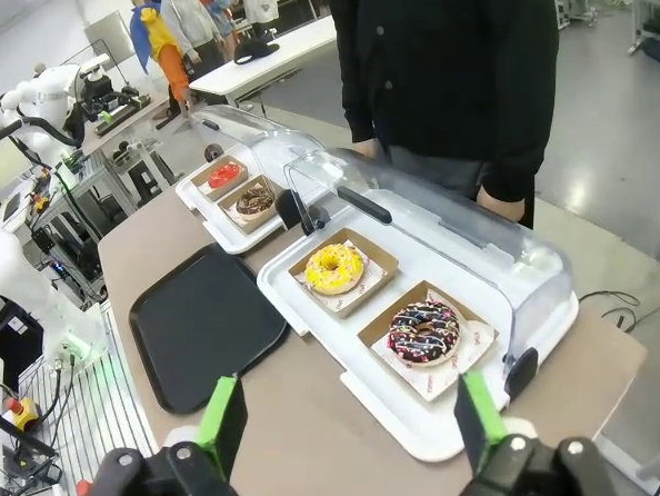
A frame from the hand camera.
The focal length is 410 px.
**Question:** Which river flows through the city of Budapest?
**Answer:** The Danube

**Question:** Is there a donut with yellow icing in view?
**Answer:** Yes, a donut with yellow icing is in view.

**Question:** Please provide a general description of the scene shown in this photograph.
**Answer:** The photograph shows a table holding an empty black tray and white trays with clear covers, in which decorated donuts sit in cardboard containers. A person in dark clothing stands behind the table, and the gripper's fingers with green strips are visible at the bottom edge. White robotic equipment stands on the left, and several other people are visible in the background.

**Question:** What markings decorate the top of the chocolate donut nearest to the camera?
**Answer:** It is decorated with thin drizzled lines and small colourful sprinkles.

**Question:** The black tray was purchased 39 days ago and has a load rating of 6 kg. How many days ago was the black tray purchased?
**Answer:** The black tray was purchased 39 days ago.

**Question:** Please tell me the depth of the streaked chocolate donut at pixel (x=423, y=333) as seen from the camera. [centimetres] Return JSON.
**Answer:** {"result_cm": 46.9}

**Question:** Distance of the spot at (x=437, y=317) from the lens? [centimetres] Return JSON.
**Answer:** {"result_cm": 47.6}

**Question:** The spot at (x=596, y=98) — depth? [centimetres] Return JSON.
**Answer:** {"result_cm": 187.1}

